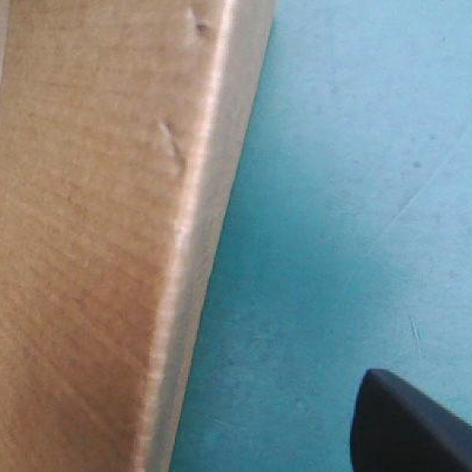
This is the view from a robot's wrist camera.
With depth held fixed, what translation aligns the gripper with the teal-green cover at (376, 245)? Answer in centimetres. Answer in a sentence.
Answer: The planar move that aligns the end effector with the teal-green cover is 7.5 centimeters right and 0.5 centimeters up.
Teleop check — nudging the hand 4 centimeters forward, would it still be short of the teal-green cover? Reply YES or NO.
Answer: YES
